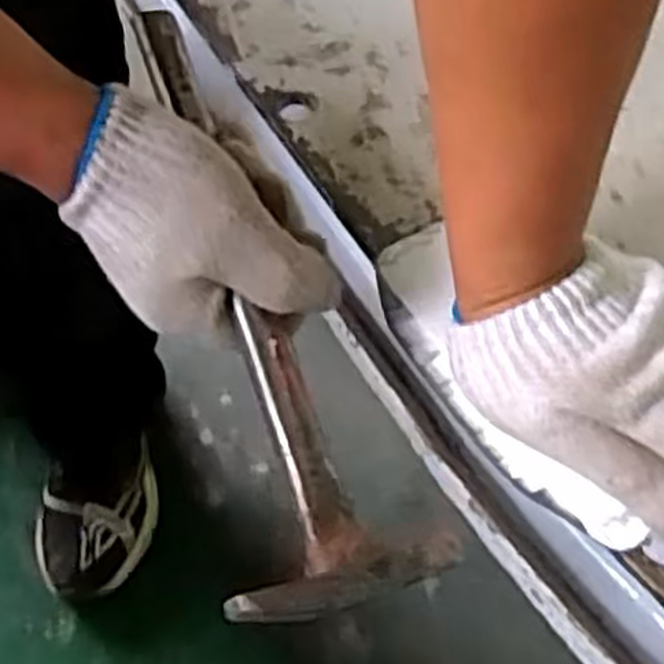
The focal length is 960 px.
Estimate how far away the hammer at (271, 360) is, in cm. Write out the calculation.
Edge pixels: (163, 9), (256, 623)
True size parallel to the image plane ≈ 27.7 cm
Apparent size = √((256 − 163)² + (623 − 9)²) = 621 px
Distance = focal length × true size ÷ apparent size = 960 × 27.7 ÷ 621 = 42.8 cm
